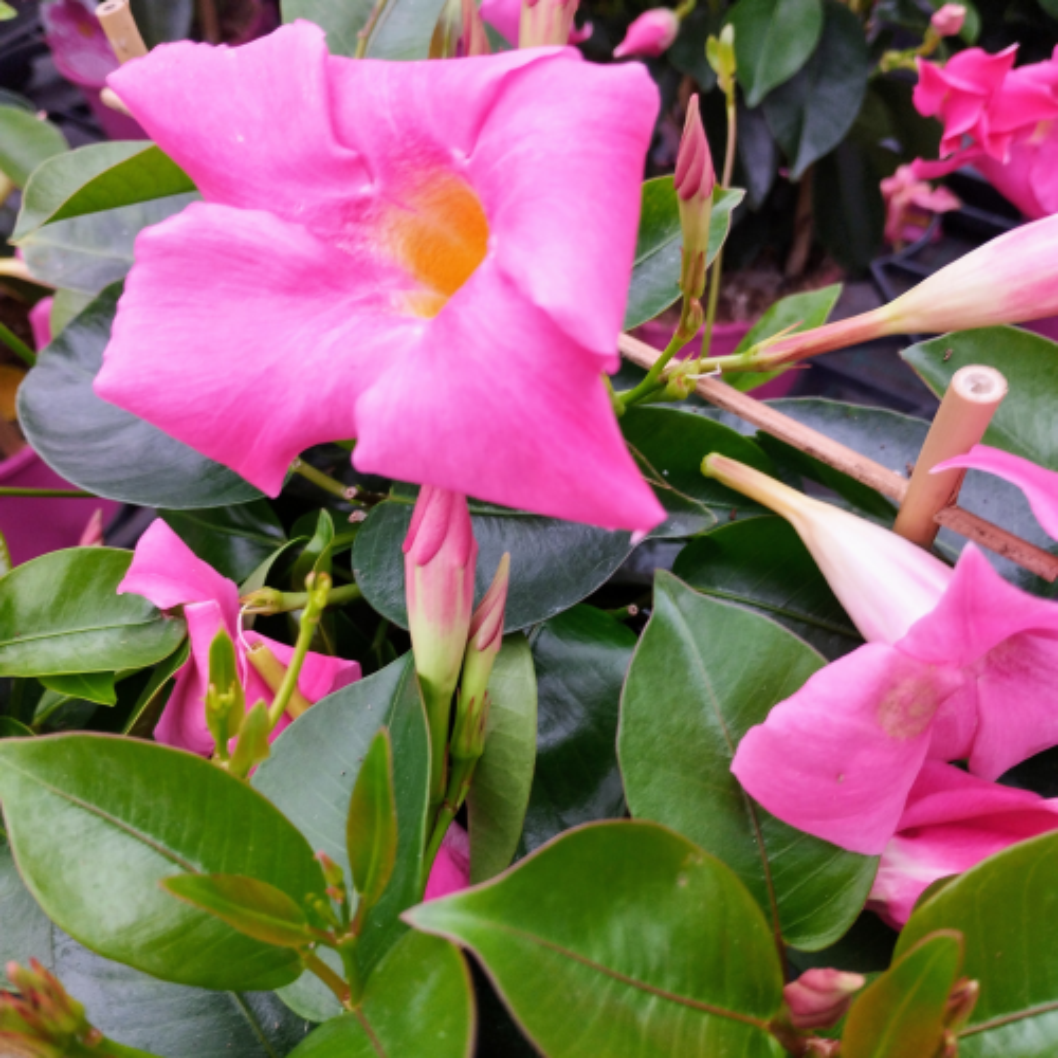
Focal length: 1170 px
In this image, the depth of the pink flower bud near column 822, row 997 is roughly 6.5 inches.
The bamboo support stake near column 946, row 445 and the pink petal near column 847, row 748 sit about 2.3 inches from each other.
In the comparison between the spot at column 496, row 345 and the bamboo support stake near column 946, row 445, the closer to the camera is the spot at column 496, row 345.
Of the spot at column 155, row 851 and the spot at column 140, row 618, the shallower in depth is the spot at column 155, row 851.
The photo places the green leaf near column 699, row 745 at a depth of 8.1 inches.
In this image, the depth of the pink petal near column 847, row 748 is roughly 7.2 inches.
